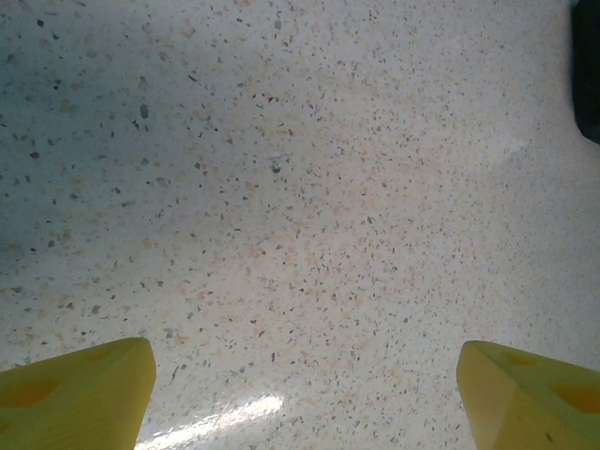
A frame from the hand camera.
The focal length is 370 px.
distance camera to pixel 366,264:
217 mm
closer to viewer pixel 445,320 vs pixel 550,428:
pixel 550,428
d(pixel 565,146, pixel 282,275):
425 mm
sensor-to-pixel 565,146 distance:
429 mm
